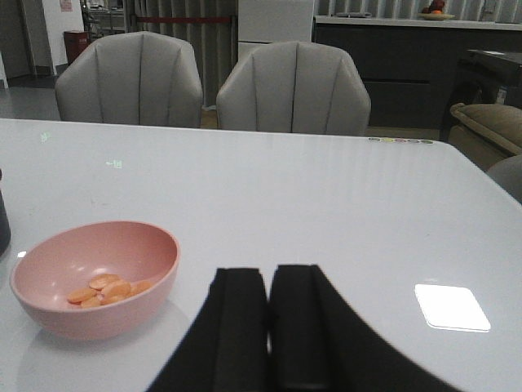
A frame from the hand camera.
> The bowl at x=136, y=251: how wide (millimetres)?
128 millimetres
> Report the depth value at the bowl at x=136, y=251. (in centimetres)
40.7 centimetres
